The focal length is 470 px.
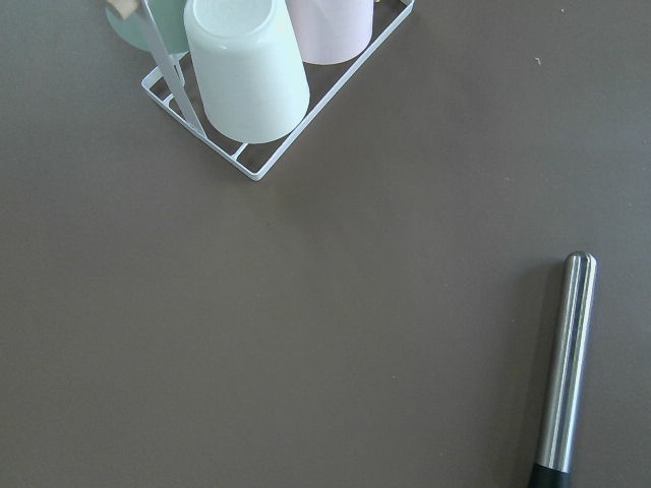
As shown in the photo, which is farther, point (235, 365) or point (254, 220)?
point (254, 220)

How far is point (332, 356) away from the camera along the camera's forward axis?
0.385 meters

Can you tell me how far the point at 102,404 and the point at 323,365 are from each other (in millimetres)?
176

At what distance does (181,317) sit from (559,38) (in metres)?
0.436

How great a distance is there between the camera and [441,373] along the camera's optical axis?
38.5 cm

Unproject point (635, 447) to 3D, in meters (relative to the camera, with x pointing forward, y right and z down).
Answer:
(0.378, 0.249, 0.162)

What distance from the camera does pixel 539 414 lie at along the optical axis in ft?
1.251

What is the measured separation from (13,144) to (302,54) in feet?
0.893

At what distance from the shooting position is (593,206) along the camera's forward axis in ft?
1.379

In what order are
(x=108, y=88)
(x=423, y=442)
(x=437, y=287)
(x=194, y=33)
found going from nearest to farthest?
1. (x=194, y=33)
2. (x=423, y=442)
3. (x=437, y=287)
4. (x=108, y=88)

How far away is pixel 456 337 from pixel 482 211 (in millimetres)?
112

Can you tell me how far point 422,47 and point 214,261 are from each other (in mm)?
278

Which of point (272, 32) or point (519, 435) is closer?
point (272, 32)

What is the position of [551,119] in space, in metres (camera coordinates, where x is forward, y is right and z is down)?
(0.436, 0.208, -0.118)

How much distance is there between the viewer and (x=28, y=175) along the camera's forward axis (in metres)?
0.407

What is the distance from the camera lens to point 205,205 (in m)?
0.407

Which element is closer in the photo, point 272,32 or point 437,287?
point 272,32

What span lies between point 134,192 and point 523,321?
34.8 centimetres

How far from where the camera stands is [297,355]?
0.384 metres

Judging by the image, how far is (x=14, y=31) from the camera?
43.5 cm

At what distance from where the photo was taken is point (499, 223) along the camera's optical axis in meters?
0.414

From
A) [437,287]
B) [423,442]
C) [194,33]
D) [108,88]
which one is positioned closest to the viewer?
[194,33]

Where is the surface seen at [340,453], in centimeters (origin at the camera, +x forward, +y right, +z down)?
(36.9, 1.1, 16.2)
